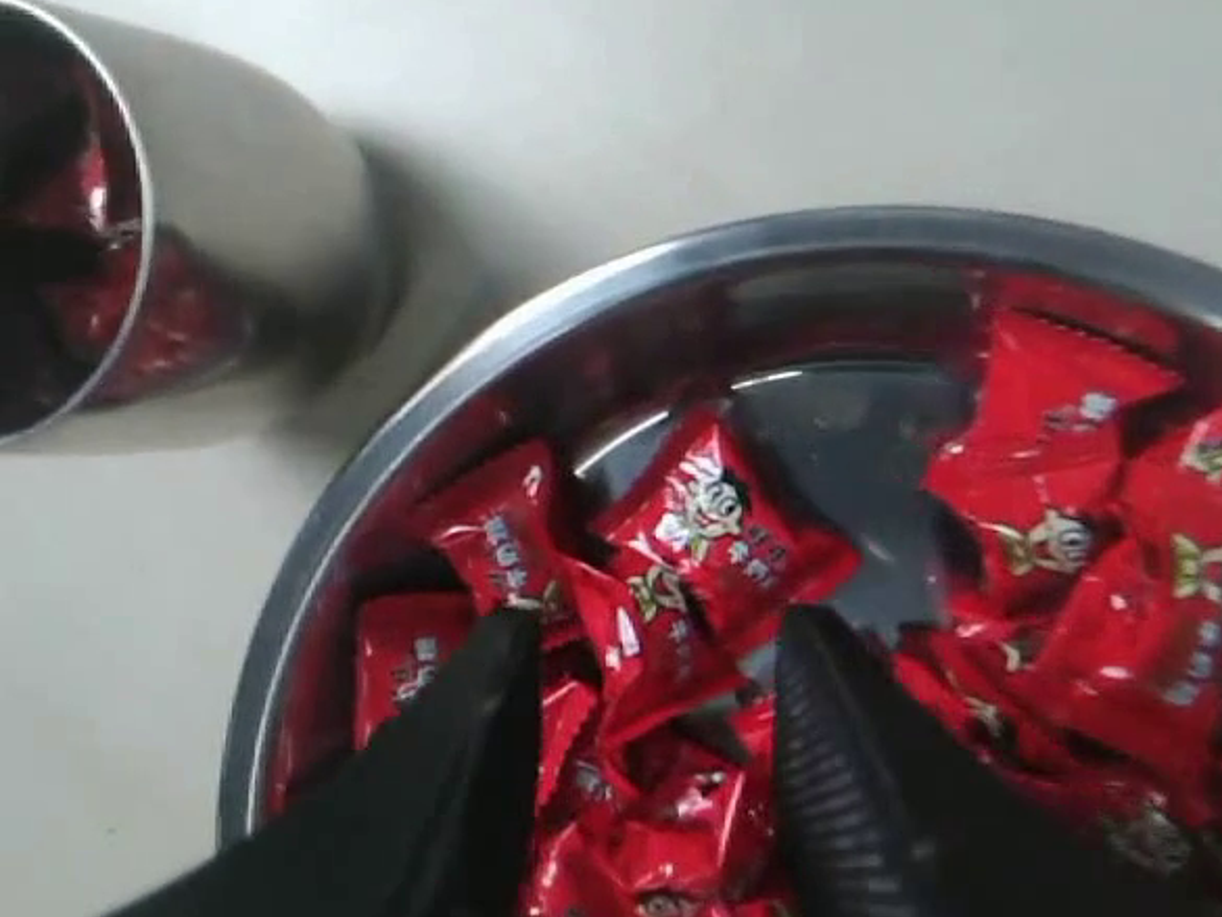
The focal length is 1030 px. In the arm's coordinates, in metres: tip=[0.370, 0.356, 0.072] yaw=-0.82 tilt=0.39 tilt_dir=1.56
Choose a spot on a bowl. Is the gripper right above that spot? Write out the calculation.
Bowl: pixel (337, 552)
Where the gripper would land: (759, 554)
Offset right in the image ≈ -0.069 m
Offset up in the image ≈ 0.000 m
Image right, in the arm's axes = (cos(yaw), sin(yaw)) = (cos(-0.82), sin(-0.82)) = (0.682, -0.731)
Image up, in the arm's axes = (-sin(yaw), cos(yaw)) = (0.731, 0.682)
Move = offset right × image right + offset up × image up = -0.069 × (0.682, -0.731) + 0.000 × (0.731, 0.682) = (-0.047, 0.050) m
Target = tip + move = (0.370, 0.356) + (-0.047, 0.050) = (0.323, 0.406) m
Distance to move = √((-0.047)² + 0.050²) = 0.069 m
Lined up (within 0.02 m)? 0.069 ≥ 0.02, so no
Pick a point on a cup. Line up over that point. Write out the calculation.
Cup: pixel (230, 201)
Where the gripper would land: (759, 554)
Offset right in the image ≈ -0.074 m
Offset up in the image ≈ 0.058 m
Image right, in the arm's axes = (cos(yaw), sin(yaw)) = (cos(-0.82), sin(-0.82)) = (0.682, -0.731)
Image up, in the arm's axes = (-sin(yaw), cos(yaw)) = (0.731, 0.682)
Move = offset right × image right + offset up × image up = -0.074 × (0.682, -0.731) + 0.058 × (0.731, 0.682) = (-0.008, 0.094) m
Target = tip + move = (0.370, 0.356) + (-0.008, 0.094) = (0.362, 0.450) m
Distance to move = √((-0.008)² + 0.094²) = 0.094 m
Lined up before the move (within 0.02 m)? 0.094 ≥ 0.02, so no
